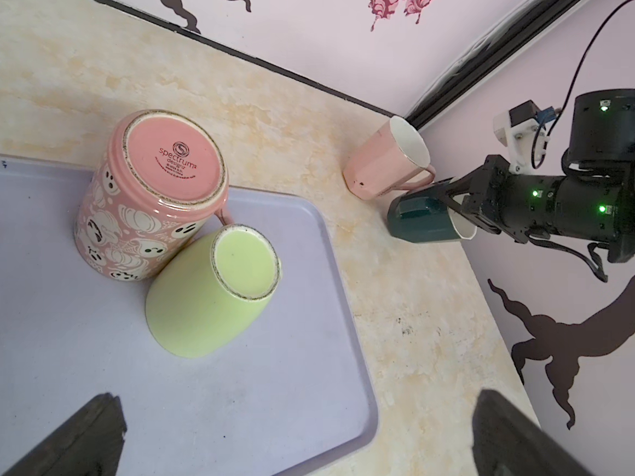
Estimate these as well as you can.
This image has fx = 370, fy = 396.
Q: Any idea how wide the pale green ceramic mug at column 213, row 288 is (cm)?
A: 7.3 cm
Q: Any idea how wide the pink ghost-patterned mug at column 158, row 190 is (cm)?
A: 8.4 cm
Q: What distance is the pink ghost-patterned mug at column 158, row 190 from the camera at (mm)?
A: 236 mm
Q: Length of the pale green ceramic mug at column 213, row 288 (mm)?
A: 118 mm
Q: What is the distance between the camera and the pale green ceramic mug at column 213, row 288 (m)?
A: 0.249 m
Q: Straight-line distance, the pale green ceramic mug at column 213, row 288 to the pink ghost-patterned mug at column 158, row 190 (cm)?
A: 7.1 cm
